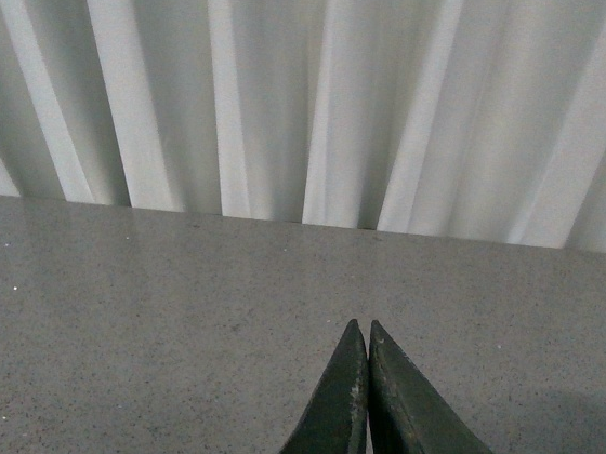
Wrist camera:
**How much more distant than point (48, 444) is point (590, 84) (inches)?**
~5.8 in

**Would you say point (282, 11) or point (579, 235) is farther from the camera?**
point (579, 235)

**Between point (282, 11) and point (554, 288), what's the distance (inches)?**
~19.6 in

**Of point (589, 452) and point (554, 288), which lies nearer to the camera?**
point (589, 452)

